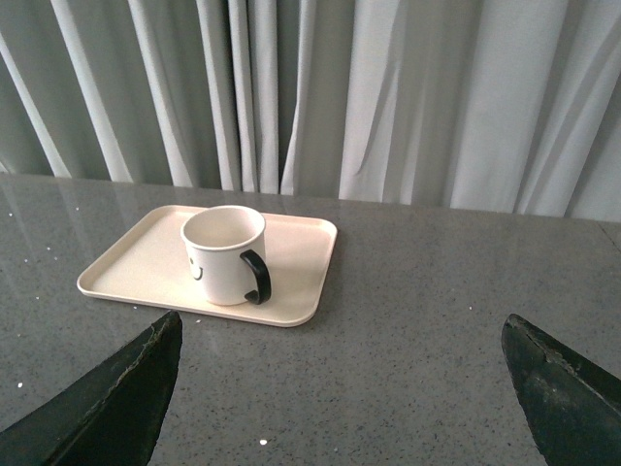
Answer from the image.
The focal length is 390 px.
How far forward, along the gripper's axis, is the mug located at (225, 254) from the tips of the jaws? The mug located at (225, 254): 26.3 centimeters.
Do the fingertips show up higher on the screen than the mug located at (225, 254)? No.
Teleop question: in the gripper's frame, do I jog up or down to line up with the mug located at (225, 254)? You'd move down.
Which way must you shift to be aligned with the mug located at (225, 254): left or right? left
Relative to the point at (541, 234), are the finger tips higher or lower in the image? The finger tips are lower in the image.
